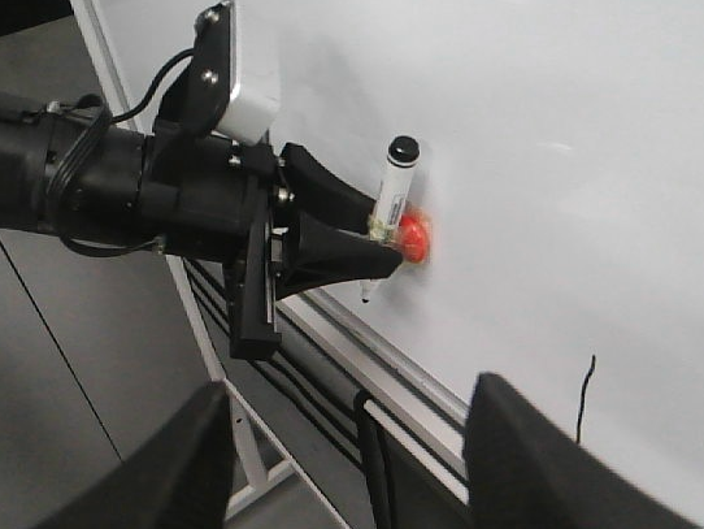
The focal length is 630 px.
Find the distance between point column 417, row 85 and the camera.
0.297 metres
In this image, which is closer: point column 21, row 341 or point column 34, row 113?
Point column 34, row 113
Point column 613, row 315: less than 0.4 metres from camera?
Yes
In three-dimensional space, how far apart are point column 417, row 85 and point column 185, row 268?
0.658 metres
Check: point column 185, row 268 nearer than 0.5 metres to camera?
No
